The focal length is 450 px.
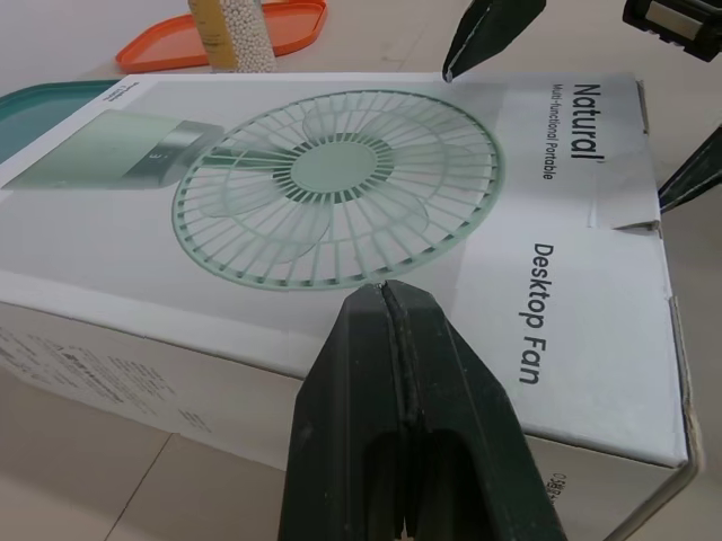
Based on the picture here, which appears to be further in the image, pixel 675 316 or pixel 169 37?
pixel 169 37

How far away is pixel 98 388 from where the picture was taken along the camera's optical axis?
6.31 inches

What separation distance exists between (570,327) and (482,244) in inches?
1.25

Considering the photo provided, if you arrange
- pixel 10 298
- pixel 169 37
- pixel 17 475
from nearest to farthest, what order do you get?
pixel 10 298, pixel 17 475, pixel 169 37

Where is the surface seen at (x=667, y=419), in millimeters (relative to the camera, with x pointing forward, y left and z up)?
(83, -58, -29)

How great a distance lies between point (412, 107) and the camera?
0.172 metres

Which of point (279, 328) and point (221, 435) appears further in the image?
point (221, 435)

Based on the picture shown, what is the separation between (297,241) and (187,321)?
0.037m

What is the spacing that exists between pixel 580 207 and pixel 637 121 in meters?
0.053

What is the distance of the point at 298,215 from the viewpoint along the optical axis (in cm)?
13.6

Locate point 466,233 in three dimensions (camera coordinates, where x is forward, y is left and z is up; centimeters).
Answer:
(12.3, -2.8, 0.9)

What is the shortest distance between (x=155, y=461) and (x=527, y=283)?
0.152 metres

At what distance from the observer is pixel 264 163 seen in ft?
0.518

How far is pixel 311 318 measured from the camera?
108 mm

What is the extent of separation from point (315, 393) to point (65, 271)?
0.353ft

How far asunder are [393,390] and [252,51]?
1.222ft

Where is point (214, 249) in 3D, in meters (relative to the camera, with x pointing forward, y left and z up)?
(0.130, 0.043, 0.005)

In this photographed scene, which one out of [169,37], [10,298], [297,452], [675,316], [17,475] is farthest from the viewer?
[169,37]

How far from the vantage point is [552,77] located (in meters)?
0.178

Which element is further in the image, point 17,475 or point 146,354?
point 17,475

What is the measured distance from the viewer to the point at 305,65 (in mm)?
433

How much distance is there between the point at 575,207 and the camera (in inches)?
4.91

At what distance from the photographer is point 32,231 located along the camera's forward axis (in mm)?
147
